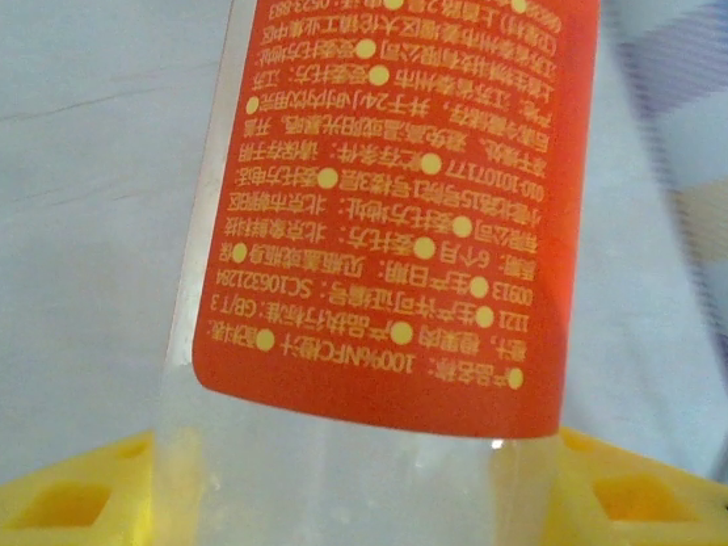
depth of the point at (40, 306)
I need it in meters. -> I'd say 0.161 m.
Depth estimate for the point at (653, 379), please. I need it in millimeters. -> Somewhere near 440 mm.
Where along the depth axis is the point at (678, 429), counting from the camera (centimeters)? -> 45.3 cm from the camera.
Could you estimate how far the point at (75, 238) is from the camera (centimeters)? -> The camera is 17.2 cm from the point at (75, 238).
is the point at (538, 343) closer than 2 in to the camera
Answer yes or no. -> No
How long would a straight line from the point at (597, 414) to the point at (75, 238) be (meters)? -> I'd say 0.348 m.
